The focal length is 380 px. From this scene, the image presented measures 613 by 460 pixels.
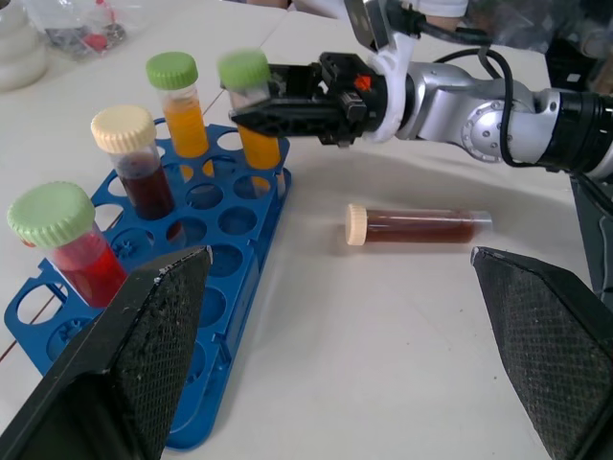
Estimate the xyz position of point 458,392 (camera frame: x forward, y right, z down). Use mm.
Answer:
(243, 98, 104)

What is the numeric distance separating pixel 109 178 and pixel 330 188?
18.6 cm

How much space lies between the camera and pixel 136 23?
564mm

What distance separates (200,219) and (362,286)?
13.0cm

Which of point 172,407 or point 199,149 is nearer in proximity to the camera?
point 172,407

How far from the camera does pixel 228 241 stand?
26.0 centimetres

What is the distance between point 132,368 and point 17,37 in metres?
0.52

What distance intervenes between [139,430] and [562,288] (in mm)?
78

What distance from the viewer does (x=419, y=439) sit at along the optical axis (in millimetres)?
225

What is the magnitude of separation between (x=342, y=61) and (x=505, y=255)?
0.721ft

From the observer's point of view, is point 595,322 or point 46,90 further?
point 46,90

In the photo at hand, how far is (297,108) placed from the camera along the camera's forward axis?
253 millimetres

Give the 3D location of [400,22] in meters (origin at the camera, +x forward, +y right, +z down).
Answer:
(0.253, 0.063, -0.140)

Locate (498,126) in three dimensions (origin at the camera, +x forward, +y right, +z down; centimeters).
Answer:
(27.3, 13.9, -7.6)

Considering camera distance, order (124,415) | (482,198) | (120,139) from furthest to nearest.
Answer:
(482,198) → (120,139) → (124,415)

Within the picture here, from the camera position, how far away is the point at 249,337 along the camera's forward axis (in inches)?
10.26

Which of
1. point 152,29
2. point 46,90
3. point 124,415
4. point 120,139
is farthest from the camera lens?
point 152,29

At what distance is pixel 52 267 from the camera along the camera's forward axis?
241mm

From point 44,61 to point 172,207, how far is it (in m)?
0.34

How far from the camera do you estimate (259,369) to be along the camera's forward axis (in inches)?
9.73

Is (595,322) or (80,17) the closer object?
(595,322)

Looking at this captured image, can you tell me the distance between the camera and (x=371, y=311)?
0.914 ft

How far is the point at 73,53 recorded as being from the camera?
0.49 meters
